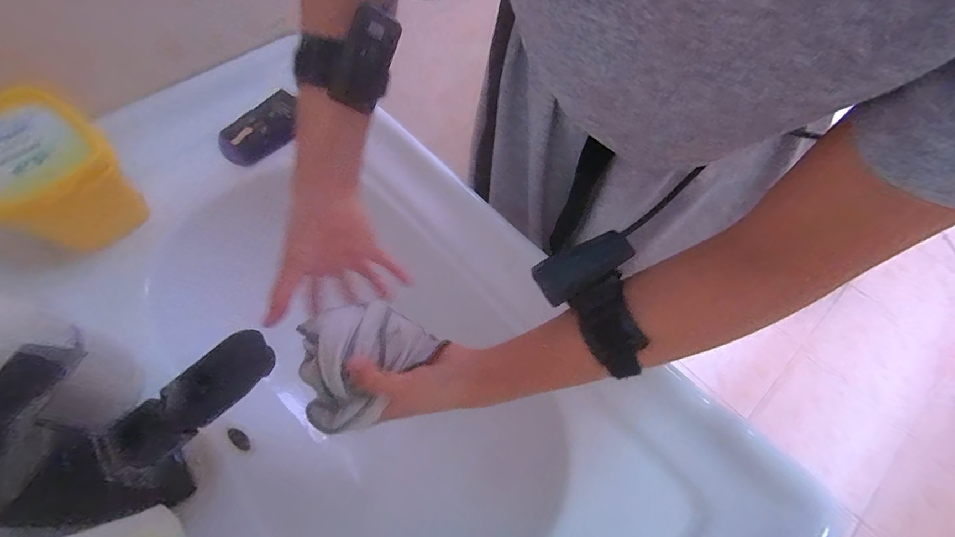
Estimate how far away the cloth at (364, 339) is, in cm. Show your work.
Endpoints: (303, 343), (447, 343)
Physical size ≈ 12.1 cm
Apparent size = 447 - 303 = 144 px
Focal length ≈ 410 px
Distance = focal length · physical size / apparent size = 410 · 12.1 / 144 = 34.5 cm
